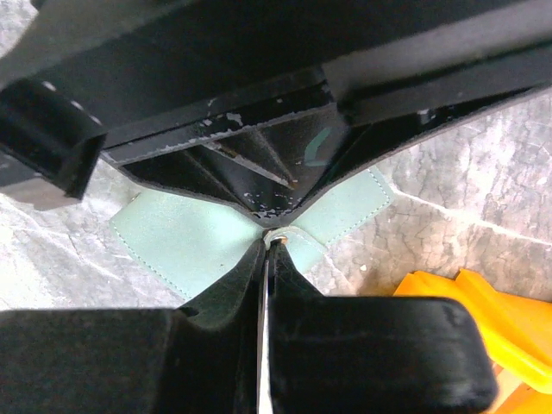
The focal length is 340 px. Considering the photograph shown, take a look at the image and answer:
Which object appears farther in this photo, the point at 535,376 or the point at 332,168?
the point at 535,376

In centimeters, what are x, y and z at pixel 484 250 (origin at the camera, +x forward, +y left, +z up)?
(20.2, -12.1, -2.8)

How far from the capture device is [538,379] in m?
0.137

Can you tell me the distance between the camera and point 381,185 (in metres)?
0.154

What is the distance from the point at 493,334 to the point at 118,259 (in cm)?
17.7

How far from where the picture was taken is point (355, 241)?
18.4cm

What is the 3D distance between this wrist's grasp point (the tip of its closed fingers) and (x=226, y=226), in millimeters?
23

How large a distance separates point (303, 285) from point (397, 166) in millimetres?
99

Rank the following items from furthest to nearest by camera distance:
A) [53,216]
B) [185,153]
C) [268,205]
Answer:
[53,216]
[268,205]
[185,153]

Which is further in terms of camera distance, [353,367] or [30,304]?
[30,304]

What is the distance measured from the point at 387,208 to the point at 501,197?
66 millimetres

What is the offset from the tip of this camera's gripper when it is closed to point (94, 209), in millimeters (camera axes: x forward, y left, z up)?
(4, 83, 15)

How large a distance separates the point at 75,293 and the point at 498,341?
0.203 meters

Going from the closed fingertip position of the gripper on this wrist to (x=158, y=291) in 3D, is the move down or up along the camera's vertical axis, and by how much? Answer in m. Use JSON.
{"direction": "down", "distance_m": 0.030}

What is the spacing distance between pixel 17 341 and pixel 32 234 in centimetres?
15.3

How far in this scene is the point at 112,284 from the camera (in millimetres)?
175

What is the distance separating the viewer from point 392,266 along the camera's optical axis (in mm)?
197

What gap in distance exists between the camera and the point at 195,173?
103 millimetres

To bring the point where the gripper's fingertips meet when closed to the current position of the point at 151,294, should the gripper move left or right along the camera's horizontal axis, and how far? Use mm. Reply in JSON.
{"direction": "left", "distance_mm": 67}

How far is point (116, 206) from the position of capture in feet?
0.507

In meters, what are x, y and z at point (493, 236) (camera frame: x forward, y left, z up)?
(0.198, -0.124, -0.019)

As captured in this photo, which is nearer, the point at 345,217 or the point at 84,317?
the point at 84,317

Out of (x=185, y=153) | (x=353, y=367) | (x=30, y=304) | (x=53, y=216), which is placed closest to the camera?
(x=353, y=367)

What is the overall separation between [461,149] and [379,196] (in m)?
0.051

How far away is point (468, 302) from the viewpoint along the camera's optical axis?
0.588 feet

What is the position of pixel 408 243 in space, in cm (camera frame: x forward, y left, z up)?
(19.1, -7.1, -2.2)

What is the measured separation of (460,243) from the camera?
0.645ft
